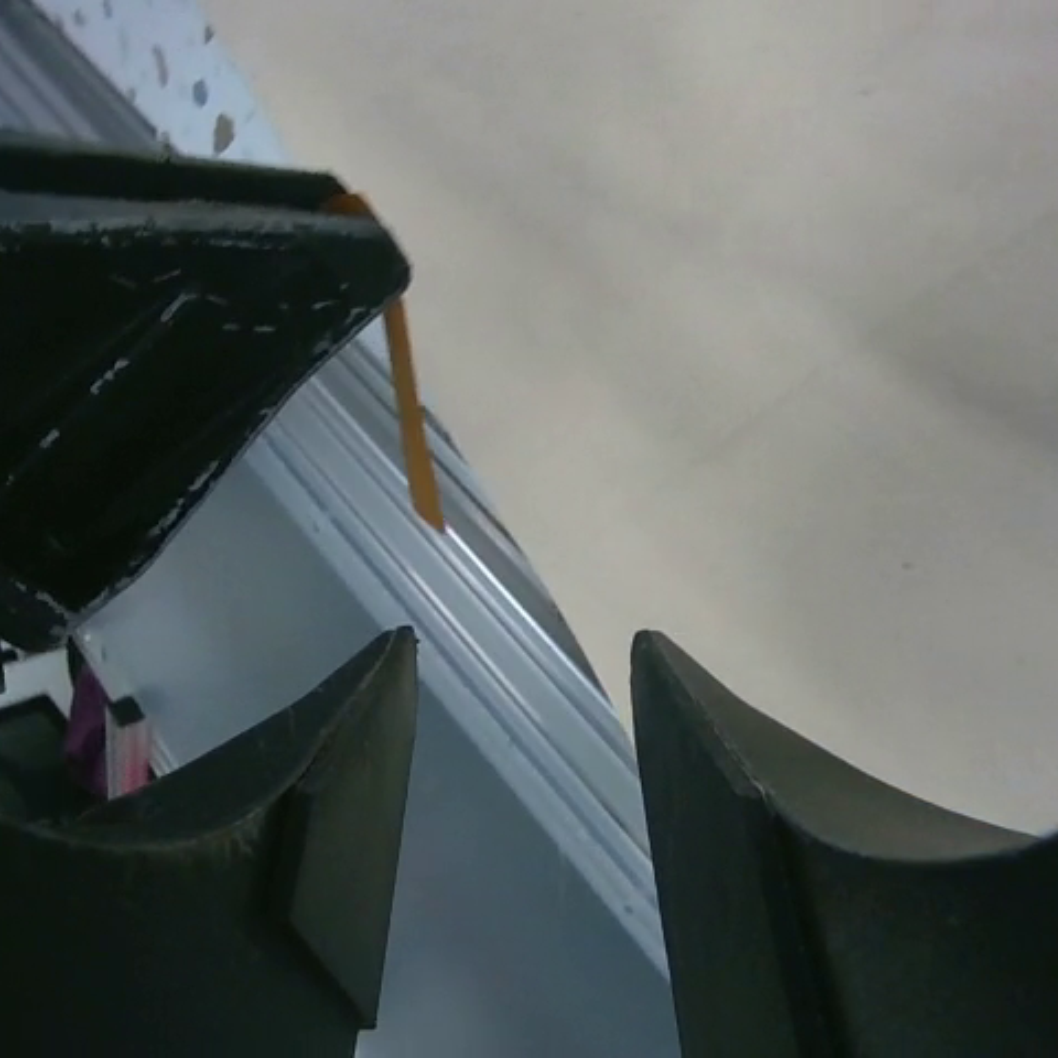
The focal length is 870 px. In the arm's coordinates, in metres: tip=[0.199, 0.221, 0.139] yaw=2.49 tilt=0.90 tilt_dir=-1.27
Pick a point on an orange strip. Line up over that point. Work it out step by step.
Orange strip: pixel (397, 351)
Going straight down, the gripper lands at: (865, 478)
Error right in the picture ≈ -0.049 m
Error up in the picture ≈ 0.042 m
Picture right, in the arm's axes = (cos(yaw), sin(yaw)) = (cos(2.49), sin(2.49)) = (-0.795, 0.606)
Picture up, in the arm's axes = (-sin(yaw), cos(yaw)) = (-0.606, -0.795)
Move = error right × picture right + error up × picture up = -0.049 × (-0.795, 0.606) + 0.042 × (-0.606, -0.795) = (0.014, -0.063) m
Target = tip + move = (0.199, 0.221) + (0.014, -0.063) = (0.213, 0.158) m
Distance to move = √(0.014² + (-0.063)²) = 0.065 m
Lined up before the move (within 0.02 m)? 0.065 ≥ 0.02, so no
